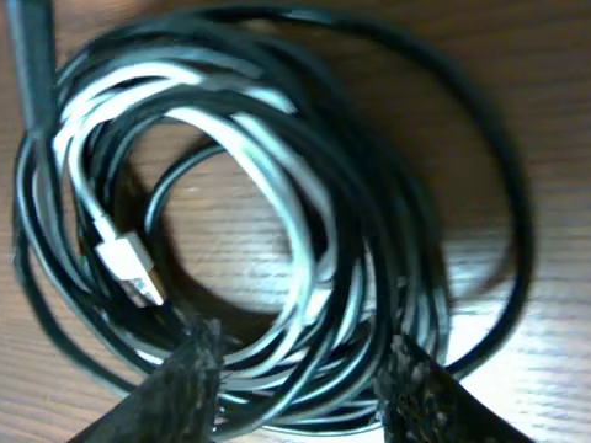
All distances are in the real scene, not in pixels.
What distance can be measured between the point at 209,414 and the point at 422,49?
0.10m

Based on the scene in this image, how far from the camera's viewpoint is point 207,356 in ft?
0.30

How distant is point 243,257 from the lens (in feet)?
0.43

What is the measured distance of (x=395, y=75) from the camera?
0.10 meters

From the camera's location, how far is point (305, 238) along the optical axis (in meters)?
0.10

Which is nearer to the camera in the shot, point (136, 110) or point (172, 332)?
point (136, 110)

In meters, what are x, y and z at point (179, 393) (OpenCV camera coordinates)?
(-0.021, 0.031, 0.072)

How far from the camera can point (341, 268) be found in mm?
105

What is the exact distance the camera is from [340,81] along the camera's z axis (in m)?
0.10

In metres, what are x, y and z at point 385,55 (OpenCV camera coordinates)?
(0.023, -0.042, 0.100)

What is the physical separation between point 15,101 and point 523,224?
16.9 cm

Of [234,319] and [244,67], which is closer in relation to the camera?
[244,67]

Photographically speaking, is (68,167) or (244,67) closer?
(244,67)

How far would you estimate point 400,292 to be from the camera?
4.15 inches

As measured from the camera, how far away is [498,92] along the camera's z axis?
9.5cm

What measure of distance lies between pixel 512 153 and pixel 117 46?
0.336ft

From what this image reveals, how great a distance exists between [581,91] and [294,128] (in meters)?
0.07
